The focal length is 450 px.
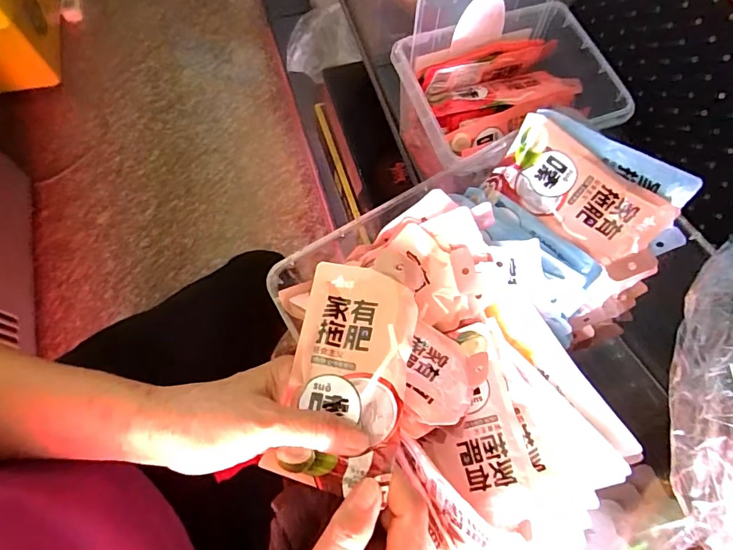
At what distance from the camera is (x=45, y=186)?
110.0 centimetres

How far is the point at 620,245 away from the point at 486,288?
0.123 m

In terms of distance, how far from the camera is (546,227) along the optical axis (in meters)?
0.402

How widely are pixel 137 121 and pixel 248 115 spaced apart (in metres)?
0.282

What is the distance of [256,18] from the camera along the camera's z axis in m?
1.284

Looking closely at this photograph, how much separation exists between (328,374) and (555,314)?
0.212 meters

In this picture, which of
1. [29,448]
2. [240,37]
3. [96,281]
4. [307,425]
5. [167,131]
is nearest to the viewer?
[307,425]

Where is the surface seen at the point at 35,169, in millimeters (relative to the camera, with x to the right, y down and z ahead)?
(-809, -257, 1104)

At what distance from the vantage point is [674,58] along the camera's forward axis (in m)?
0.516

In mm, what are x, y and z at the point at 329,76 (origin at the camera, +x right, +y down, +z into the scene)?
(-72, -389, 885)

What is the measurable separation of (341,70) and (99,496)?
2.601 ft

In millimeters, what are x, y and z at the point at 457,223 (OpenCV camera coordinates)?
(69, -39, 338)

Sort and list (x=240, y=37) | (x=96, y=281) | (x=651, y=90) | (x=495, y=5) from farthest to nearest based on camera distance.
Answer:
1. (x=240, y=37)
2. (x=96, y=281)
3. (x=651, y=90)
4. (x=495, y=5)

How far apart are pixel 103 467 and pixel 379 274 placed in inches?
9.01

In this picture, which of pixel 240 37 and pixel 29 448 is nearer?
pixel 29 448

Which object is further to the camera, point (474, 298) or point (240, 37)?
point (240, 37)

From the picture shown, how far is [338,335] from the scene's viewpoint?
28.3cm

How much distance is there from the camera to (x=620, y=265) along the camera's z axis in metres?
0.378

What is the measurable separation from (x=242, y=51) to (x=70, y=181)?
1.882ft

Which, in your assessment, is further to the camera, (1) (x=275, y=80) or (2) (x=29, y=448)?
(1) (x=275, y=80)

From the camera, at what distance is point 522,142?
1.254 ft

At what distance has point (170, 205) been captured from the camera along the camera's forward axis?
1098 millimetres

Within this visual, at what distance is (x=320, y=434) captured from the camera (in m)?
0.240
